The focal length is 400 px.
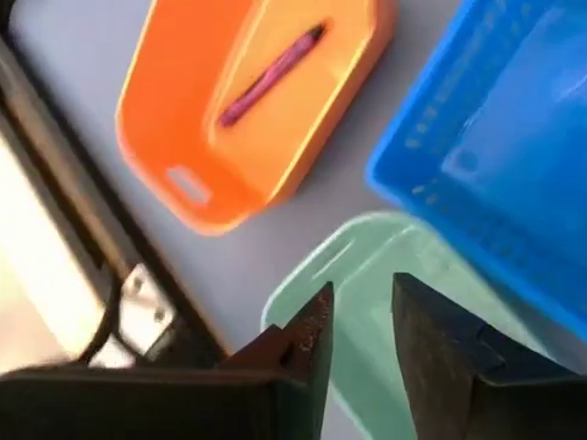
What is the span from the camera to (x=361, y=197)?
22.3cm

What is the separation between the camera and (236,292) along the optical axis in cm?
28.3

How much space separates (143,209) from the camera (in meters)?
0.32

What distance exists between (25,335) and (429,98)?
2.65 meters

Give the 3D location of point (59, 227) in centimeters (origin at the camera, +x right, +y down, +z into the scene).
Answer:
(-20.9, 0.7, 36.5)

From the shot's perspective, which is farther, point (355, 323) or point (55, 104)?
point (55, 104)

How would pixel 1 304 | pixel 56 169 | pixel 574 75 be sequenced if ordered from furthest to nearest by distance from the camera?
pixel 1 304 > pixel 56 169 > pixel 574 75

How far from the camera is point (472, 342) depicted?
0.07 m

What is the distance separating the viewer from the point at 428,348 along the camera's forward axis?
0.07 m

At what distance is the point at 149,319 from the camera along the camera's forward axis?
300 millimetres

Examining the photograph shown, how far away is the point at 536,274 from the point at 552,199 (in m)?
0.05

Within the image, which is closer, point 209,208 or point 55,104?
point 209,208

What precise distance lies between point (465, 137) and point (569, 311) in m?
0.09

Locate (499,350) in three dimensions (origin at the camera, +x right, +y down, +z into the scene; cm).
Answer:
(3.4, 2.1, 6.3)

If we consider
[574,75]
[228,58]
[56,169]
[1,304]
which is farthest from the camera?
[1,304]

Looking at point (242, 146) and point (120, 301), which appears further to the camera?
point (120, 301)

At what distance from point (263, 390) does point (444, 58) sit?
0.14 meters

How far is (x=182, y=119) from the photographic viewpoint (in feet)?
0.83

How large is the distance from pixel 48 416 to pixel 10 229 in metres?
0.50

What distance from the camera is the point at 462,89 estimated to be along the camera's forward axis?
16.3 cm

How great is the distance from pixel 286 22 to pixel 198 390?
0.764ft

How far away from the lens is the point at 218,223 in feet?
0.68

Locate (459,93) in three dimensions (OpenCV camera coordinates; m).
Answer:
(0.069, -0.053, 0.162)
